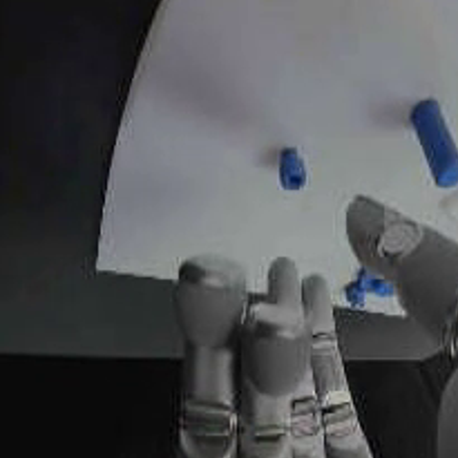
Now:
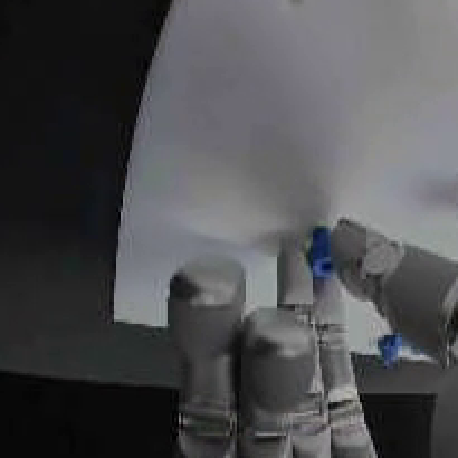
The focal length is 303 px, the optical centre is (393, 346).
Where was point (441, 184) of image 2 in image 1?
[387, 105]
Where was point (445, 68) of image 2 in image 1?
[385, 9]
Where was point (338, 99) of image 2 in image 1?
[304, 35]
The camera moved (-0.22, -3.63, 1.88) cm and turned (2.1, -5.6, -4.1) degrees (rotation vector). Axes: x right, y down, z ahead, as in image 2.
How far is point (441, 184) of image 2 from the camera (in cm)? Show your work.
In image 1: (387, 105)
Lens distortion: too large to triangulate
Depth by eye ≈ 11.9 cm
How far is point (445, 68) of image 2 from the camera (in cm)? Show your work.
In image 1: (385, 9)
Lens distortion: too large to triangulate
Depth by eye ≈ 7.6 cm
